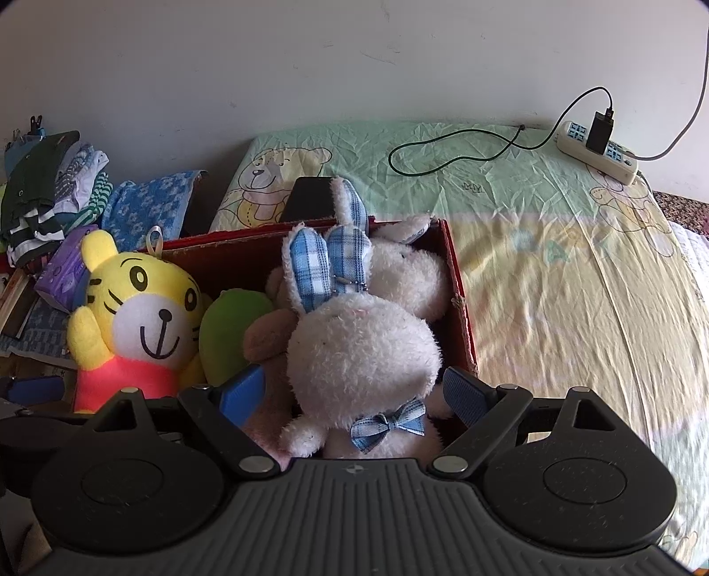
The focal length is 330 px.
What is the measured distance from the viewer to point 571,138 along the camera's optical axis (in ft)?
1.50

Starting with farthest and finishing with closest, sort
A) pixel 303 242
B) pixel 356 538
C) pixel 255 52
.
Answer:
pixel 255 52
pixel 303 242
pixel 356 538

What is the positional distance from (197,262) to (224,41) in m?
0.44

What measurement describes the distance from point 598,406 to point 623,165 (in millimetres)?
582

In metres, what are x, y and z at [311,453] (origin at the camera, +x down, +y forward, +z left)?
(0.087, 0.159, 0.024)

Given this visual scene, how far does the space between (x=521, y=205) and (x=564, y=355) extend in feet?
0.73

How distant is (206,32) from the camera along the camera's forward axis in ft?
1.29

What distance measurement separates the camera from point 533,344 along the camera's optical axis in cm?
30.6

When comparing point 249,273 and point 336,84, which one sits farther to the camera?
point 336,84

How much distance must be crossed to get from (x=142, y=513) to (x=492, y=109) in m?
0.67

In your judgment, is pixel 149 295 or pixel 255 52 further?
pixel 255 52

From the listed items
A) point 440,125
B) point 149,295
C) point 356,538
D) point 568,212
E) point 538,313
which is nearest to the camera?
point 356,538

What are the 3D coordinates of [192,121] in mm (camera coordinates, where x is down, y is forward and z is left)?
(-339, 547, 335)

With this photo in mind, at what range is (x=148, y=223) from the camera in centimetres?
49.5

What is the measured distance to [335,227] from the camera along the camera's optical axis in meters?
0.20

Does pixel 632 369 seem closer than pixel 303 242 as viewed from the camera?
No

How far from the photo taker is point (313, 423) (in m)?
0.16

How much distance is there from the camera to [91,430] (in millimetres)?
55

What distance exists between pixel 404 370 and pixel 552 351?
24.1 cm

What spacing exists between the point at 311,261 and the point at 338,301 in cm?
3.0

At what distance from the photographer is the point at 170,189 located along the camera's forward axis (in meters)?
0.54

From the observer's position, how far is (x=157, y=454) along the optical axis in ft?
0.17

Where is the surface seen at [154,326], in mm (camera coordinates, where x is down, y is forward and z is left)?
(28, 207, 148)
